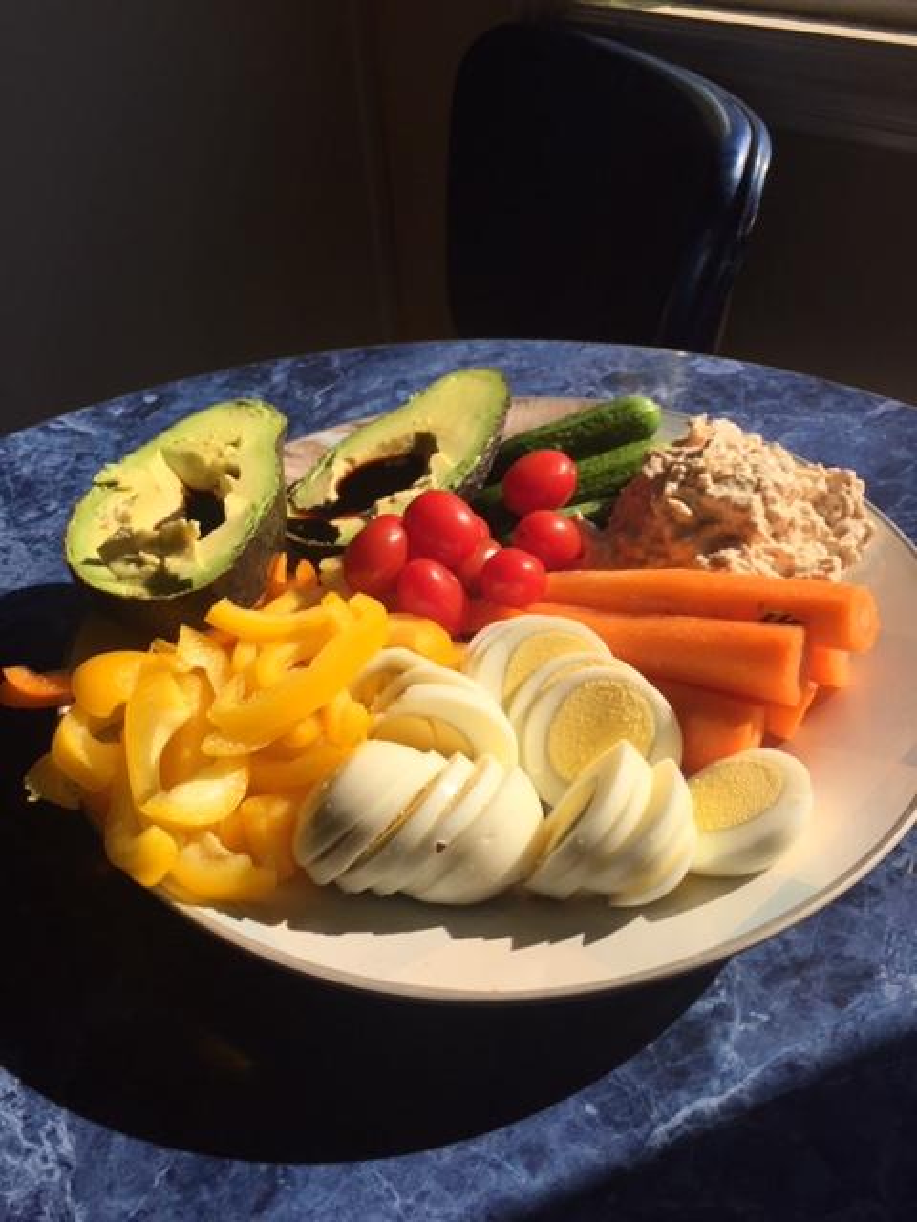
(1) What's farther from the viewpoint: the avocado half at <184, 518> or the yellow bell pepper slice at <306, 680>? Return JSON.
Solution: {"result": "avocado half"}
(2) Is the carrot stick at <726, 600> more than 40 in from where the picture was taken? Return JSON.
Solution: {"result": false}
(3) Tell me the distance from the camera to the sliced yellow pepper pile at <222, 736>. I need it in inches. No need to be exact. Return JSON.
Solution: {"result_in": 21}
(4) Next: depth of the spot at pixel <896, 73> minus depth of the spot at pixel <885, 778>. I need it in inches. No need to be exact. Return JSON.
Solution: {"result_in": 16}
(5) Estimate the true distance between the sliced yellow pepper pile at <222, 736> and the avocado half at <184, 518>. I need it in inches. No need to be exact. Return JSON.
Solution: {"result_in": 5}
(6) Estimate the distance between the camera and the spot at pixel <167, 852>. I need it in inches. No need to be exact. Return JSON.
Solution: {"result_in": 21}
